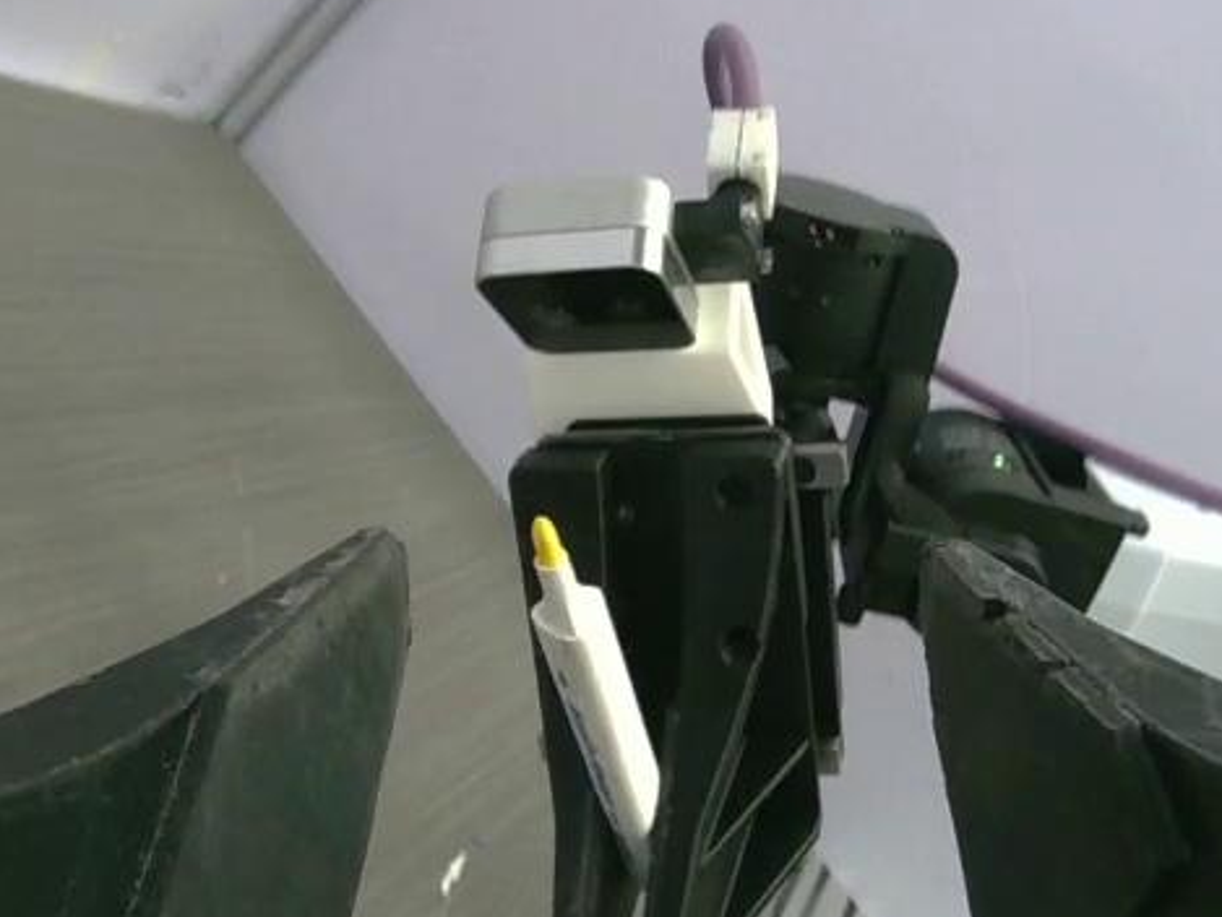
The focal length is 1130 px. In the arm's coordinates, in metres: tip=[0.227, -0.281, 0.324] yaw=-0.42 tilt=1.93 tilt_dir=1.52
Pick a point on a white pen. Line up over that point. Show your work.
White pen: at (577, 636)
Spot straight below the gripper: below the image
Offset right in the image ≈ 0.019 m
Offset up in the image ≈ 0.055 m
Image right, in the arm's axes = (cos(yaw), sin(yaw)) = (cos(-0.42), sin(-0.42)) = (0.913, -0.408)
Image up, in the arm's axes = (-sin(yaw), cos(yaw)) = (0.408, 0.913)
Move = offset right · image right + offset up · image up = 0.019 · (0.913, -0.408) + 0.055 · (0.408, 0.913) = (0.040, 0.042) m
New position = tip + move = (0.227, -0.281) + (0.040, 0.042) = (0.267, -0.239) m
Distance to move = √(0.040² + 0.042²) = 0.058 m
Already lined up (within 0.02 m)? 0.058 ≥ 0.02, so no
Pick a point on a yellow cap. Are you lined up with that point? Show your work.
Yellow cap: at (538, 532)
Spot straight below the gripper: below the image
Offset right in the image ≈ 0.003 m
Offset up in the image ≈ 0.069 m
Image right, in the arm's axes = (cos(yaw), sin(yaw)) = (cos(-0.42), sin(-0.42)) = (0.913, -0.408)
Image up, in the arm's axes = (-sin(yaw), cos(yaw)) = (0.408, 0.913)
Move = offset right · image right + offset up · image up = 0.003 · (0.913, -0.408) + 0.069 · (0.408, 0.913) = (0.031, 0.062) m
New position = tip + move = (0.227, -0.281) + (0.031, 0.062) = (0.258, -0.219) m
Distance to move = √(0.031² + 0.062²) = 0.069 m
Lined up (within 0.02 m)? 0.069 ≥ 0.02, so no
